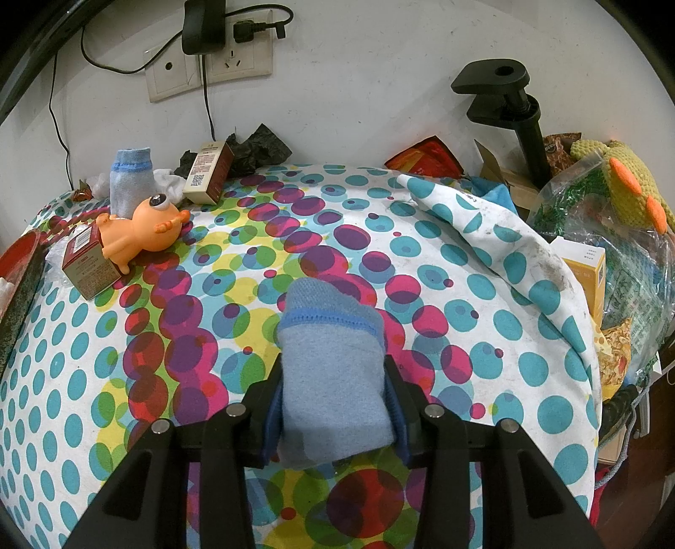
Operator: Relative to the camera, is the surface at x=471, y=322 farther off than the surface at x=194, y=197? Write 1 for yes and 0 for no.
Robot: 0
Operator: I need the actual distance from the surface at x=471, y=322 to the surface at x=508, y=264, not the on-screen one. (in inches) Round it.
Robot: about 2 inches
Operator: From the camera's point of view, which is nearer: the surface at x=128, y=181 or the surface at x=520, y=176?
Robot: the surface at x=128, y=181
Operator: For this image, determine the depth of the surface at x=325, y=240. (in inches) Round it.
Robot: about 8 inches
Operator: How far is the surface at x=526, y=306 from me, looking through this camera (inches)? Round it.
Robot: about 6 inches
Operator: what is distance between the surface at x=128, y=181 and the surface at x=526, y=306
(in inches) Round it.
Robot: about 13 inches
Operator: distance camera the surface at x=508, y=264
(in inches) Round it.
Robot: about 6 inches
